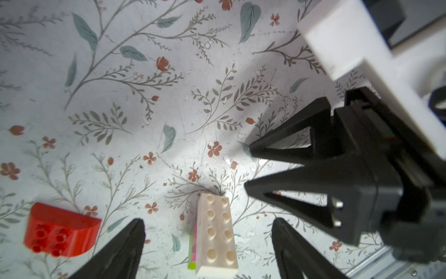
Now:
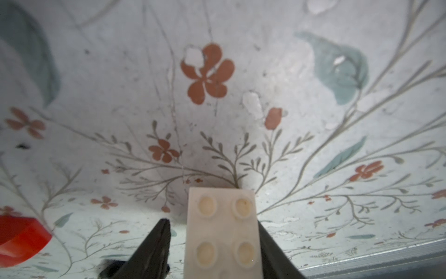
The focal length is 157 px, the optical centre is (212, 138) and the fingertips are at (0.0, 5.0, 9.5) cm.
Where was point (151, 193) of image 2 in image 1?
[179, 202]
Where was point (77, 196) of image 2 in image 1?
[141, 200]
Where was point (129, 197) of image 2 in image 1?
[166, 204]
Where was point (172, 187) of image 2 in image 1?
[190, 198]
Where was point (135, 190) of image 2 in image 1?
[172, 198]
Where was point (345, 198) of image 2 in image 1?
[273, 214]
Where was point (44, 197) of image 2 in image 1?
[123, 200]
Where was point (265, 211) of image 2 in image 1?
[235, 224]
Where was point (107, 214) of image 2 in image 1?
[147, 219]
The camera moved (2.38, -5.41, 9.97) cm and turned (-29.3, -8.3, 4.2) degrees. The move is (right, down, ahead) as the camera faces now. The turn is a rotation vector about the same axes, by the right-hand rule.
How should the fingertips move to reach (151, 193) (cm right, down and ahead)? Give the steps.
Same point in image 1: (179, 202)
Lens distortion: small
Corrected for the turn = (179, 202) rotated by (29.3, 8.3, -4.2) degrees = (206, 119)
Shift in y = 119 - 193 = -74 px
Pixels from centre = 119 - 138 = -19 px
Depth = (focal length * move down - pixels from centre * move ahead) / shift = (157 * (-5.41) - (-19) * 9.97) / (-74) = (-849.37 - (-189.43)) / (-74) = -659.94 / (-74) = 8.9 cm
Right of the camera ≈ -3.5 cm
Down from the camera ≈ 2.9 cm
From the fingertips = (right, down, depth) - fingertips = (-3.5, 2.9, 8.9) - (0.0, 5.0, 9.5) = (-3.5, -2.1, -0.6) cm
Would closing now pinch that exact spot? no
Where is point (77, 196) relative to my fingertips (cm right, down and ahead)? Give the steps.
Same point in image 1: (141, 200)
Lens distortion: small
Corrected for the turn = (141, 200) rotated by (29.3, 8.3, -4.2) degrees = (172, 119)
Shift in x = 172 - 77 = 95 px
Pixels from centre = 172 - 212 = -40 px
Depth = (focal length * move right - pixels from centre * move ahead) / shift = (157 * 2.38 - (-40) * 9.97) / 95 = (373.66 - (-398.8)) / 95 = 772.46 / 95 = 8.1 cm
Right of the camera ≈ -7.0 cm
Down from the camera ≈ 2.8 cm
From the fingertips = (right, down, depth) - fingertips = (-7.0, 2.8, 8.1) - (0.0, 5.0, 9.5) = (-7.0, -2.2, -1.4) cm
Would closing now pinch that exact spot? no
